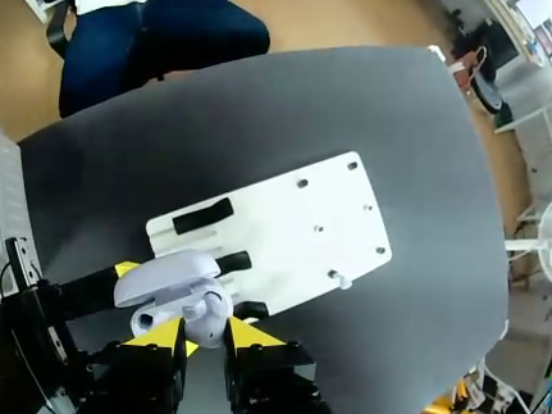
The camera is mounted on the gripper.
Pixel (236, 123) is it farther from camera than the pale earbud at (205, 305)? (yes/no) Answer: yes
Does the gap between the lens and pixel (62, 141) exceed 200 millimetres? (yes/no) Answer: yes
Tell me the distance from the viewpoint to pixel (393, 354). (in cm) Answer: The depth is 35.7 centimetres.
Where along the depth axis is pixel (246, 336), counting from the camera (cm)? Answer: Approximately 10.7 centimetres.
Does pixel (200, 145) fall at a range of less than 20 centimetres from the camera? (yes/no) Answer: no
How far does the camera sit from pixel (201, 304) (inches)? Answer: The camera is 4.6 inches from pixel (201, 304).
